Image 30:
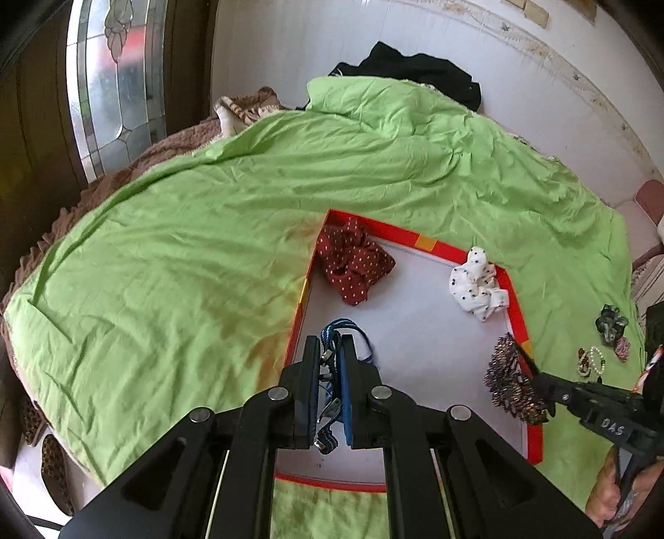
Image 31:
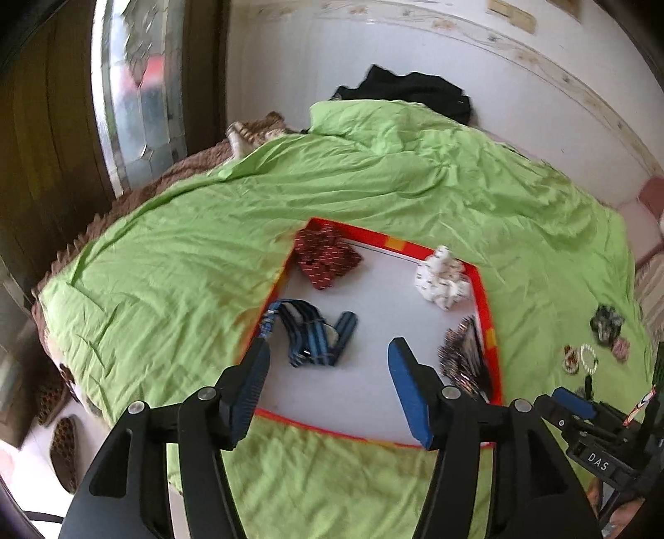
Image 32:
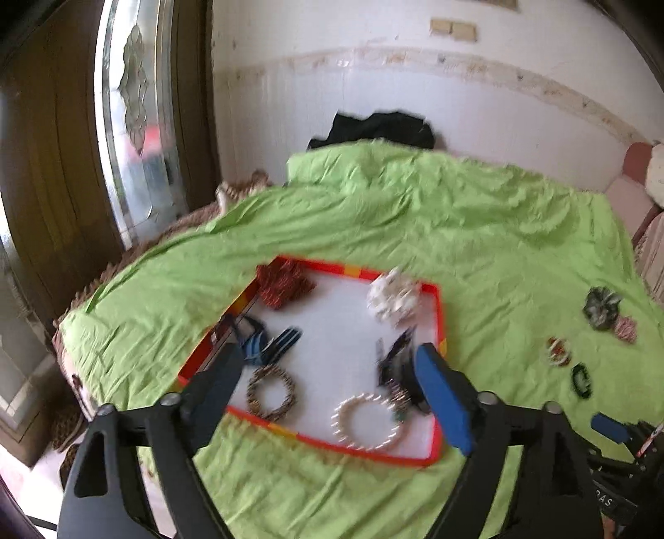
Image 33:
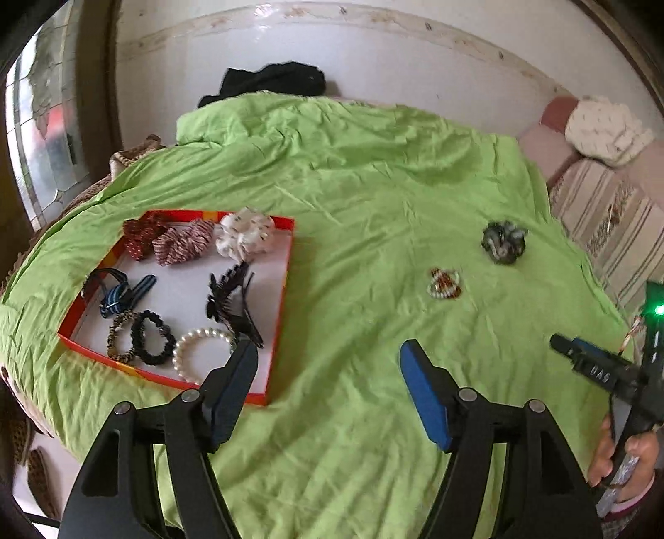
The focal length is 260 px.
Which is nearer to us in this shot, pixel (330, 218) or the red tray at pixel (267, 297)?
red tray at pixel (267, 297)
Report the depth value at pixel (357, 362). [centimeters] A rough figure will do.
24
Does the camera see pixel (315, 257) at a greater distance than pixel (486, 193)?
No.
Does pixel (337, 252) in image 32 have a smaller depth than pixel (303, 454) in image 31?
No.
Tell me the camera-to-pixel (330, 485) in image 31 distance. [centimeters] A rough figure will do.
16
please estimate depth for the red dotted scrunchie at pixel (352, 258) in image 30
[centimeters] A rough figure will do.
24
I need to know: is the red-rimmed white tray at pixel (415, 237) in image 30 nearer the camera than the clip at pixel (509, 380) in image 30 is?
No.
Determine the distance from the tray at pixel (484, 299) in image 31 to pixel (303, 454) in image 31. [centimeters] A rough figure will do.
30
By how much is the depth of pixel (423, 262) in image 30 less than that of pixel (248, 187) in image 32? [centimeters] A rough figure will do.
48
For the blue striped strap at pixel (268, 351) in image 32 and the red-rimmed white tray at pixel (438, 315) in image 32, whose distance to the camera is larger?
red-rimmed white tray
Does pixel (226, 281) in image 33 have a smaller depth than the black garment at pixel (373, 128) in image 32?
Yes.
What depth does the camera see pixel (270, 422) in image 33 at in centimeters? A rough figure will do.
18
